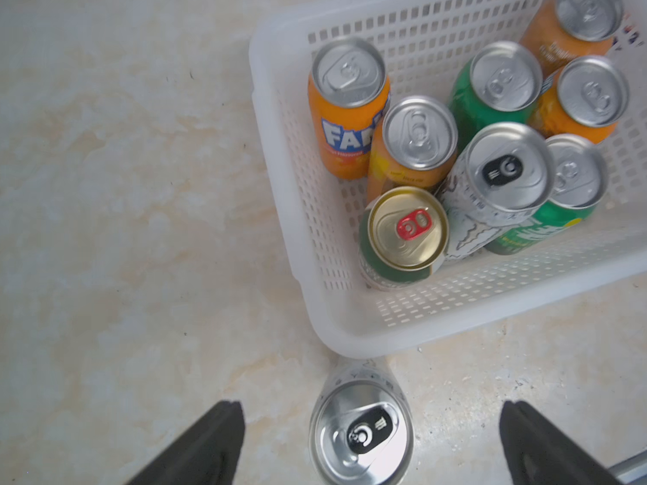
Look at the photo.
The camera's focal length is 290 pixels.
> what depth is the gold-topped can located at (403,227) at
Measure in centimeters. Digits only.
19.0
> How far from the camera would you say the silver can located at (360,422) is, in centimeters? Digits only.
14.7
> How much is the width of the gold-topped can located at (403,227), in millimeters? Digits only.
58
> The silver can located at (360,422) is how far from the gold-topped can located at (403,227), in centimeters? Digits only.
10.8
